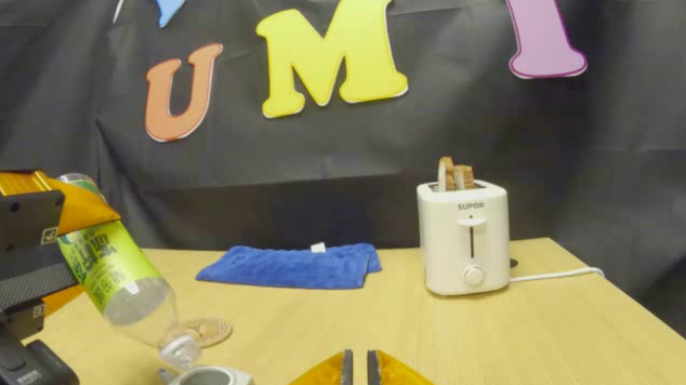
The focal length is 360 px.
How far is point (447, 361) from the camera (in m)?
0.330
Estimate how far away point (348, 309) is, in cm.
49.8
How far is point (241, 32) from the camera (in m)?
0.838
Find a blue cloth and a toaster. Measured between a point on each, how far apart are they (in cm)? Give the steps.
Blue cloth: at (292, 264), depth ≈ 71.0 cm
Toaster: at (465, 237), depth ≈ 47.2 cm
Gap in the image plane ≈ 28.8 cm
Depth gap = 71.0 - 47.2 = 23.8 cm
Total distance = √(gap in the image plane² + depth gap²) = √(28.8² + 23.8²) = 37.4 cm
